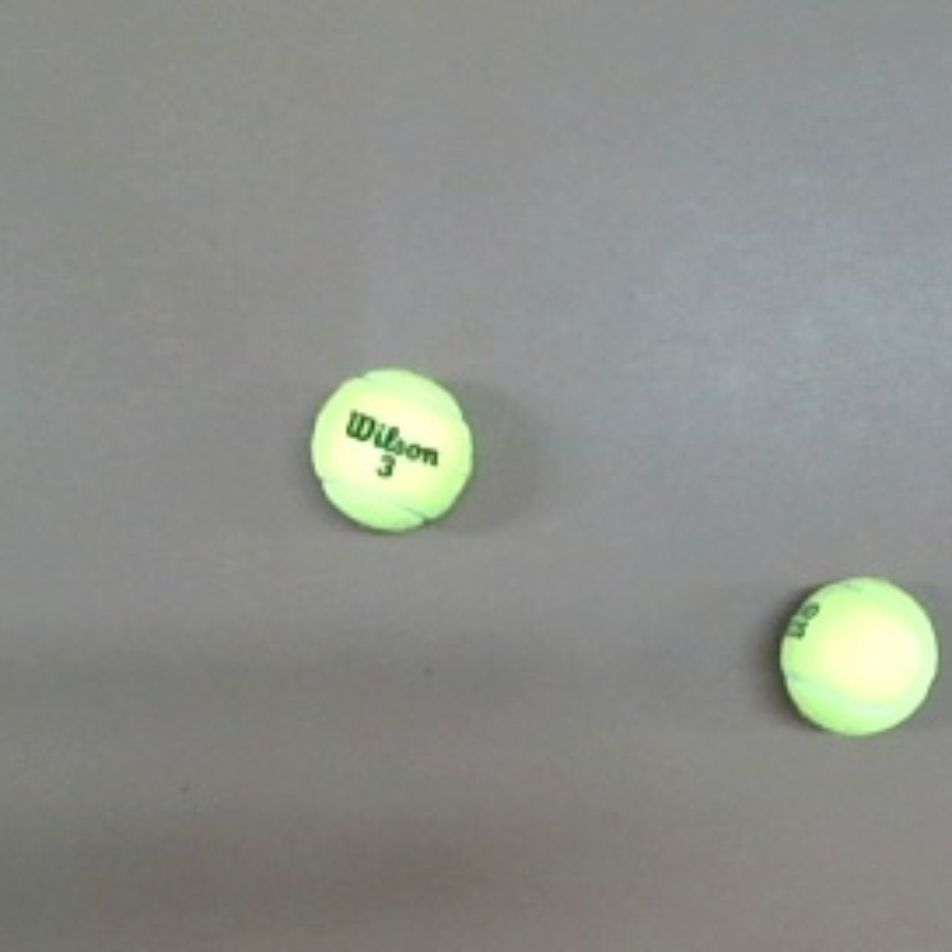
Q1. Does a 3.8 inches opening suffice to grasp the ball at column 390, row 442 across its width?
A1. Yep

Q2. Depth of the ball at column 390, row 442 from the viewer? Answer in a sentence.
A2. The range from the camera to the ball at column 390, row 442 is 22.1 inches.

